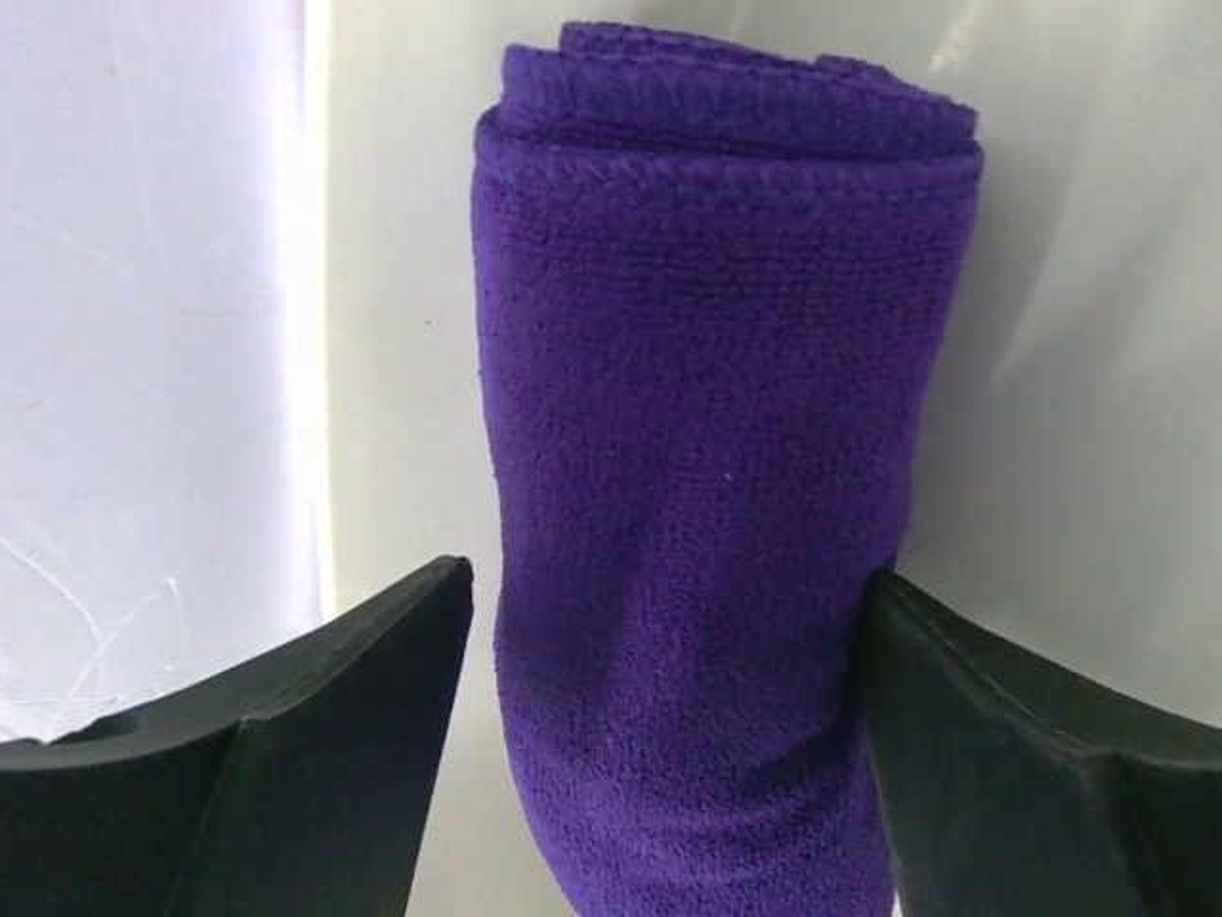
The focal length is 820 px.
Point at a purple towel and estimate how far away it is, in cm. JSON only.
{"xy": [726, 190], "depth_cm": 8.8}
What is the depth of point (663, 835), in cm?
12.4
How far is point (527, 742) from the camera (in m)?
0.129
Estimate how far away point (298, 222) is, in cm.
13.0
